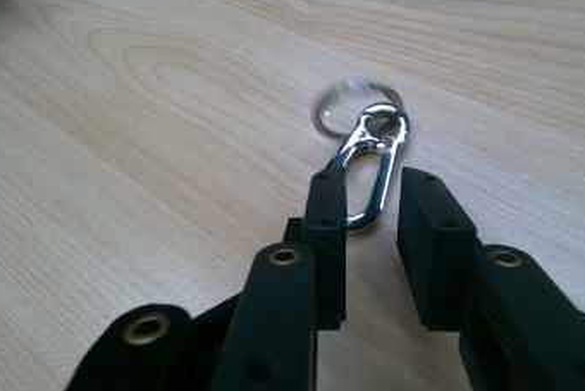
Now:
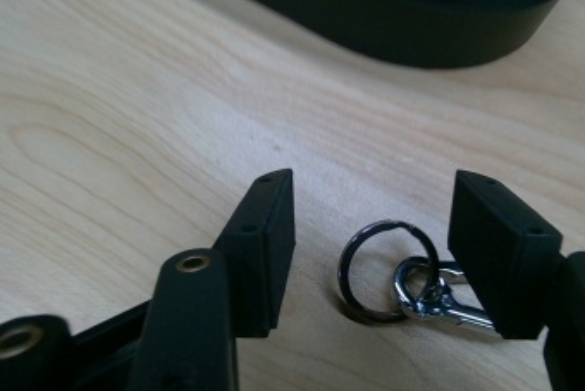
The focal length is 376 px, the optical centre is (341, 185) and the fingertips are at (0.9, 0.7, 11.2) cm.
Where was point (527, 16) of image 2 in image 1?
out of view
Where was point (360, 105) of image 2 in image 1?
[404, 18]
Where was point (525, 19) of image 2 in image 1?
out of view
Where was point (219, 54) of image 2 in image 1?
out of view
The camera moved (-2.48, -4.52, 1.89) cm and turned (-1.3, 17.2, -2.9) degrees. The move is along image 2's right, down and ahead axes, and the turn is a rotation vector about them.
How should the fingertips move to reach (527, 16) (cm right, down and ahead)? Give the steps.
Same point in image 1: out of view, so can't triangulate
Estimated depth ≈ 13.8 cm
Right of the camera = (x − centre x) × depth ÷ focal length = (527 − 341) × 13.8 ÷ 376 = 6.8 cm
Down from the camera = (y − centre y) × depth ÷ focal length = (16 − 185) × 13.8 ÷ 376 = -6.2 cm
Offset = (right, down, depth) − fingertips = (6.8, -6.2, 13.8) − (0.9, 0.7, 11.2) = (5.9, -6.9, 2.6) cm
Would the fingertips close on that exact spot? no
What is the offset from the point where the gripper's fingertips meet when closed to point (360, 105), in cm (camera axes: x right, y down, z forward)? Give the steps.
Same point in image 1: (404, 18)
Lens distortion: small
Corrected for the turn = (404, 18) rotated by (1.3, -17.2, 2.9) degrees = (299, 10)
Parallax in y = 10 − 105 = -95 px
Pixels from centre = 10 − 185 = -175 px
Depth = (focal length × move down − pixels from centre × move ahead) ÷ parallax = (376 × (-4.52) − (-175) × 1.89) ÷ (-95) = (-1699.52 − (-330.75)) ÷ (-95) = -1368.77 ÷ (-95) = 14.4 cm
Right of the camera = (x − centre x) × depth ÷ focal length = (360 − 341) × 14.4 ÷ 376 = 0.7 cm
Down from the camera = (y − centre y) × depth ÷ focal length = (105 − 185) × 14.4 ÷ 376 = -3.1 cm
Offset = (right, down, depth) − fingertips = (0.7, -3.1, 14.4) − (0.9, 0.7, 11.2) = (-0.2, -3.8, 3.2) cm
Would the fingertips close on that exact spot? no
